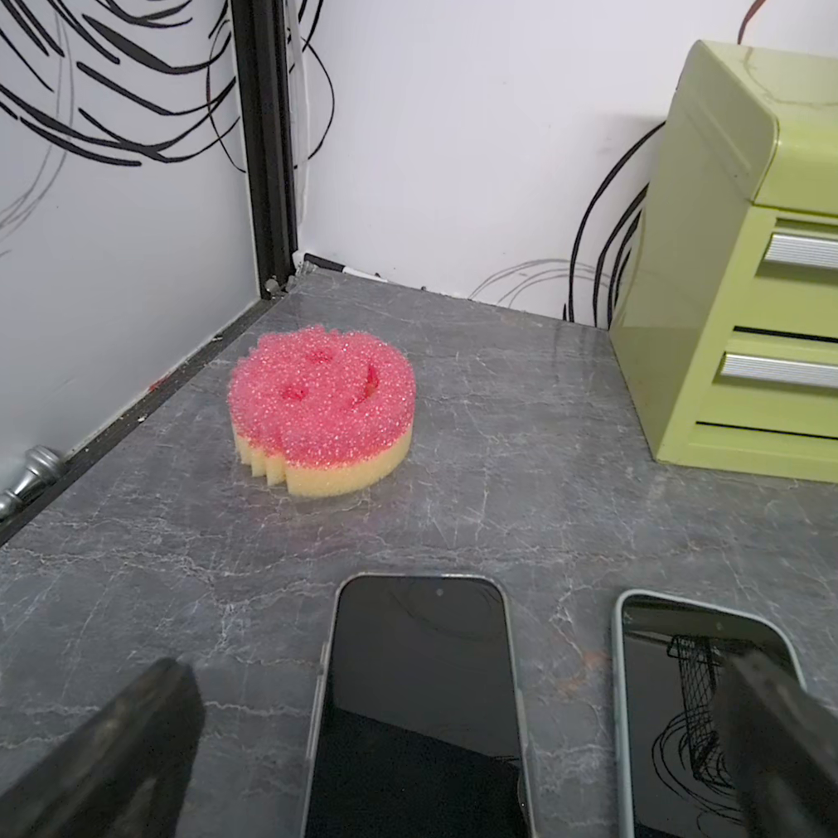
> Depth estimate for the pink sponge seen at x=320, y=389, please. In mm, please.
It's 297 millimetres away.
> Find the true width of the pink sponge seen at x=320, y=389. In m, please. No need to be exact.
Looks like 0.09 metres.
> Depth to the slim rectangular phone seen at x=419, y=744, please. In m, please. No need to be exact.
Its depth is about 0.19 metres.
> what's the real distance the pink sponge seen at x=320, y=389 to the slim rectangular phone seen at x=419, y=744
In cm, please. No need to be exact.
That's roughly 16 centimetres.
